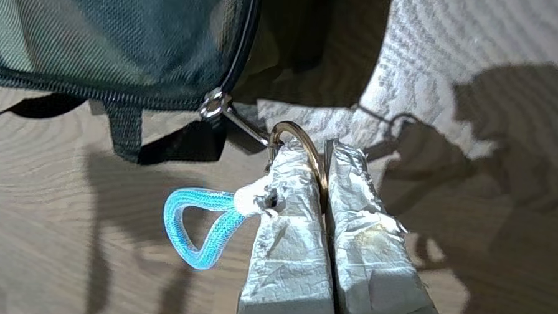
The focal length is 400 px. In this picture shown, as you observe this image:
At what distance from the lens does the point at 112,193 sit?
37.0 cm

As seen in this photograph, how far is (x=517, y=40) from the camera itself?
0.252 meters

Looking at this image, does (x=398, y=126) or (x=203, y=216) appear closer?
(x=398, y=126)

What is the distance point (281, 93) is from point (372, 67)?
69mm

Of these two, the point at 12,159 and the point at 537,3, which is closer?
the point at 537,3

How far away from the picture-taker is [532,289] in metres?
0.275

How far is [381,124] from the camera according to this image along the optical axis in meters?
0.287

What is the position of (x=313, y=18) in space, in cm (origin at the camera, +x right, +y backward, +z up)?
(2.4, -28.3, 9.5)

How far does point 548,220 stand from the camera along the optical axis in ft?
0.866

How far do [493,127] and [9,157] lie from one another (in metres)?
0.432

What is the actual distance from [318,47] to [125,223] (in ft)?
0.771

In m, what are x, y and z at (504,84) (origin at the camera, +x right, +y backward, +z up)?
(0.145, -0.258, 0.046)

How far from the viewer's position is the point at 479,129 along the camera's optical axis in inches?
10.53

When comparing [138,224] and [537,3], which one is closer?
[537,3]

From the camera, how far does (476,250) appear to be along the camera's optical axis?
0.925ft

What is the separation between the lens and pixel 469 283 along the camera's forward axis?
0.288 meters

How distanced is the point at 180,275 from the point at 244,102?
0.171m

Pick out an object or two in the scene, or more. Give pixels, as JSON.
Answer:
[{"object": "metal ring", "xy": [313, 151]}]
